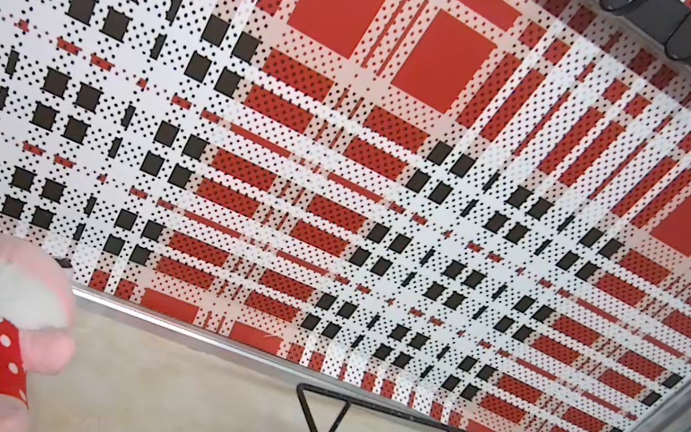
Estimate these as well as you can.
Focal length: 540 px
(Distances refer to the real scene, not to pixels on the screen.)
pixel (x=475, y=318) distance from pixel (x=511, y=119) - 9.6 in
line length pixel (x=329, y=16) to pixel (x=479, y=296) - 14.7 in
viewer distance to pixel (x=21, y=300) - 13.3 in
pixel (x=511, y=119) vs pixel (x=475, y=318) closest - Pixel (x=511, y=119)
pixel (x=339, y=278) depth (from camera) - 25.3 in
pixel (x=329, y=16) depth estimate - 19.2 in
